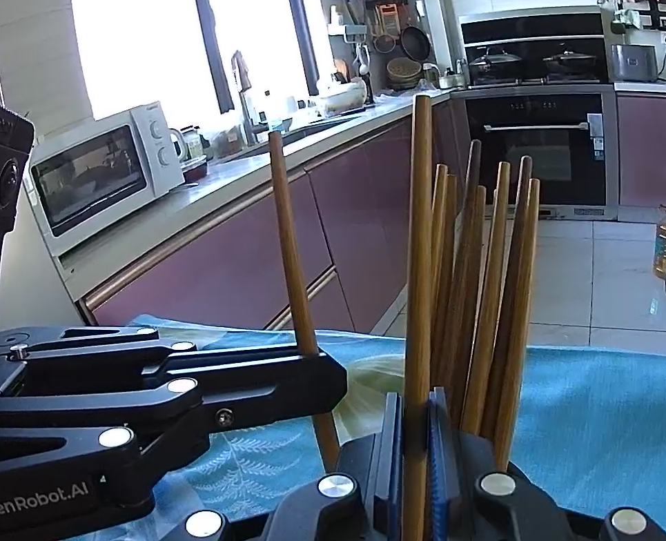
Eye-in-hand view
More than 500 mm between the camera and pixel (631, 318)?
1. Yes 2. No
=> 1.
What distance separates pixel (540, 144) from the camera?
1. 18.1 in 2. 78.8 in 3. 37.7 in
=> 2.
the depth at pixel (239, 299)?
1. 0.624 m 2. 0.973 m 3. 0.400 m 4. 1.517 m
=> 2.
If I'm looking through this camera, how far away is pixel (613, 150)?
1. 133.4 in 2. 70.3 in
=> 2.
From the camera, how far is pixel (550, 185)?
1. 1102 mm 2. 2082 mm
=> 2.
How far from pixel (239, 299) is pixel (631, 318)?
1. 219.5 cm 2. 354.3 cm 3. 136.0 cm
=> 3.
